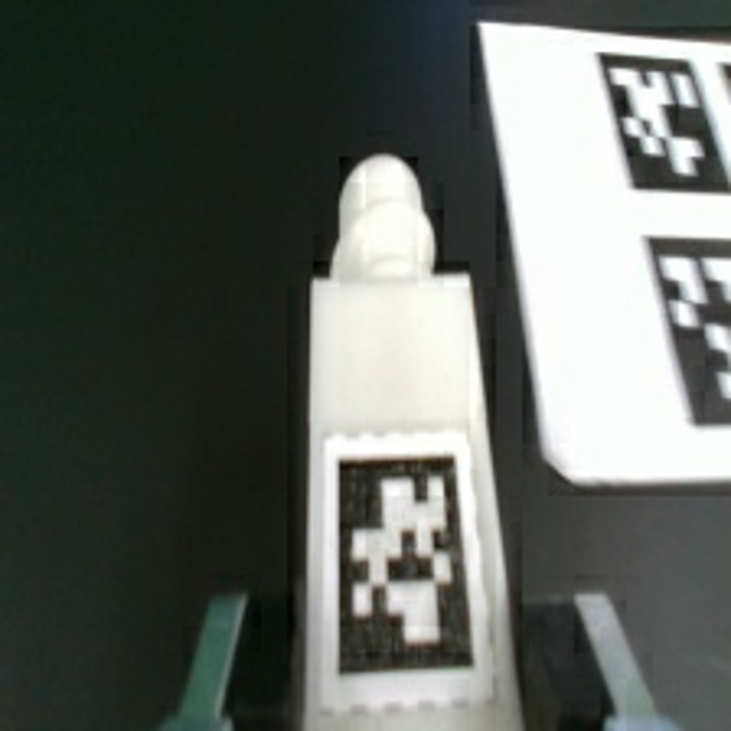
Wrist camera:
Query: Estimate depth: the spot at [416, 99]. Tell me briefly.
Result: 21.1 cm, roughly.
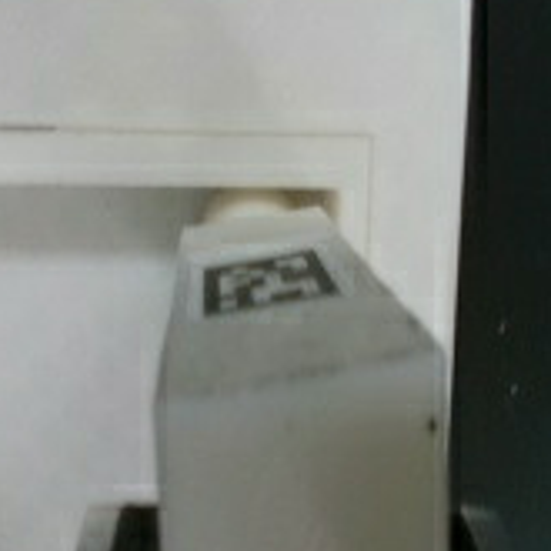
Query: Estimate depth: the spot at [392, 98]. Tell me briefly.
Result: 11.7 cm, roughly.
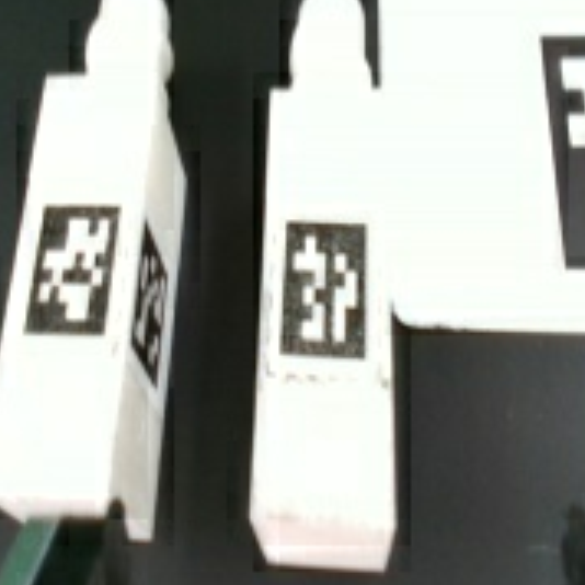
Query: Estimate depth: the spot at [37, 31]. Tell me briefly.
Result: 18.6 cm, roughly.
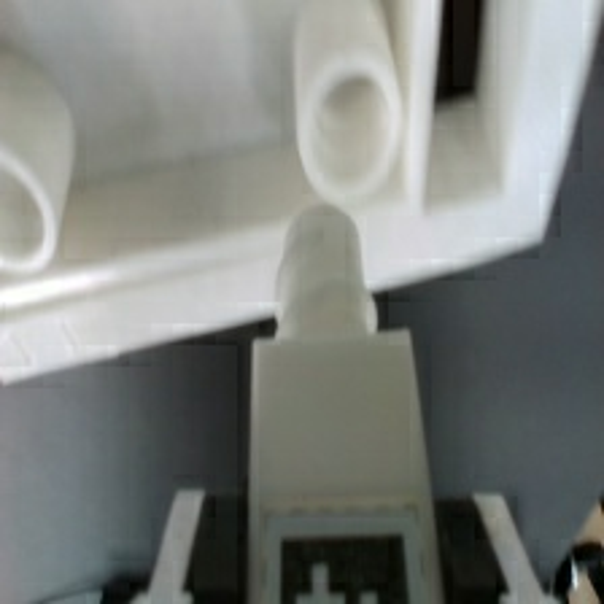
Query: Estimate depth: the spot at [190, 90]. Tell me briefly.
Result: 15.3 cm, roughly.
